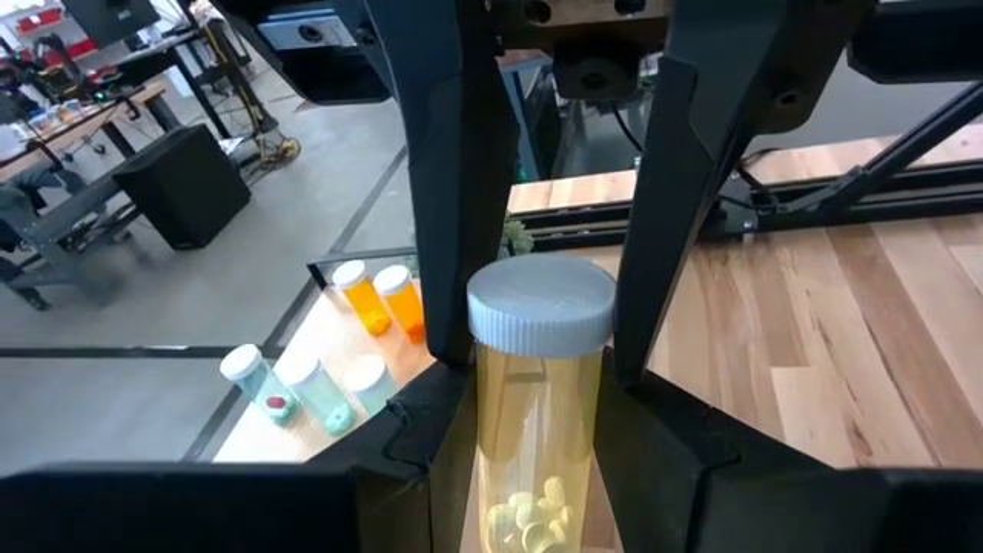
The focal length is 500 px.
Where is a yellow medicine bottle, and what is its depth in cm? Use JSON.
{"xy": [349, 277], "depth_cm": 38.3}
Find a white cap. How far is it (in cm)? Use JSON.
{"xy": [541, 294], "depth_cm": 8.9}
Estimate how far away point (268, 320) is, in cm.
223.3
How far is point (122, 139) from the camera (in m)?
3.29
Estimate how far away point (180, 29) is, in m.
3.60
